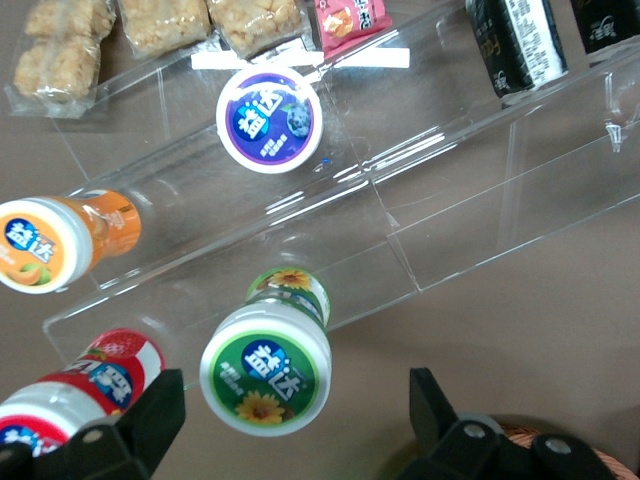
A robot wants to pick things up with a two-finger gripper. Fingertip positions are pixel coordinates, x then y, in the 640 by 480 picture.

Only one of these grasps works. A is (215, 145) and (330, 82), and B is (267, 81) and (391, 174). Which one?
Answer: A

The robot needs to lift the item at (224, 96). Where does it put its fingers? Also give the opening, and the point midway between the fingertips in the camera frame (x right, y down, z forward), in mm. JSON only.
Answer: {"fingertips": [[247, 181], [308, 62]], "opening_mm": 77, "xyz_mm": [-28, -68, 225]}

